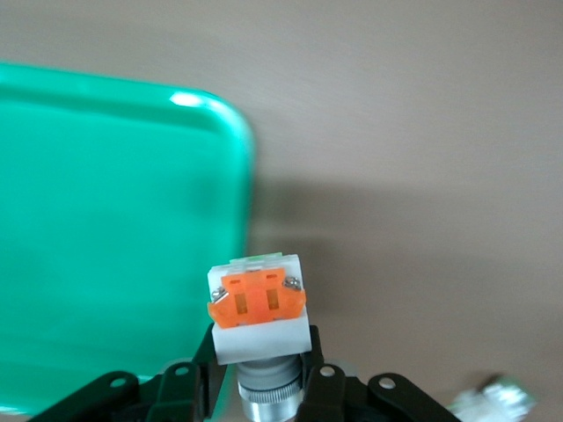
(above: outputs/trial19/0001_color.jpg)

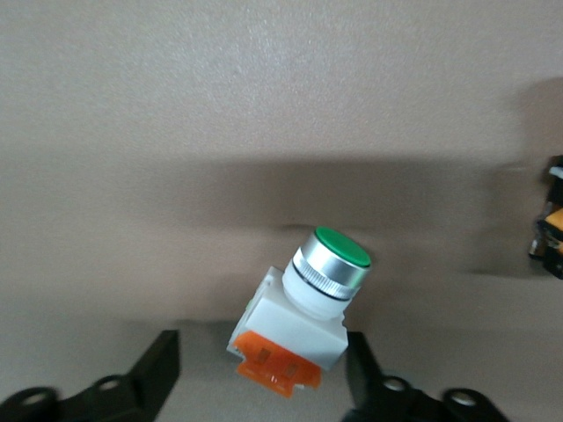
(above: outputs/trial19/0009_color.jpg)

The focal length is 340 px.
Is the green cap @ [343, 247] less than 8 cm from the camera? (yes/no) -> no
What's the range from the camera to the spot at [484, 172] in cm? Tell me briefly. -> The spot at [484, 172] sits about 13.0 cm away.
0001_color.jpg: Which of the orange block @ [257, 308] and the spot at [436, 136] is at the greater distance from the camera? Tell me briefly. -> Farther: the spot at [436, 136]
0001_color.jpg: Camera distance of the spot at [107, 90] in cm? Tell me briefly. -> The depth is 22.6 cm.
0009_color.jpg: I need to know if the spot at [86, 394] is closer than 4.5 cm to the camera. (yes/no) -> no
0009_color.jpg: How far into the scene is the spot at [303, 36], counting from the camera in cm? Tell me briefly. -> I'd estimate 12.1 cm.
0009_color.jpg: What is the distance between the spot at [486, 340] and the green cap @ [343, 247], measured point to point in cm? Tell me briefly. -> Just about 8.2 cm.
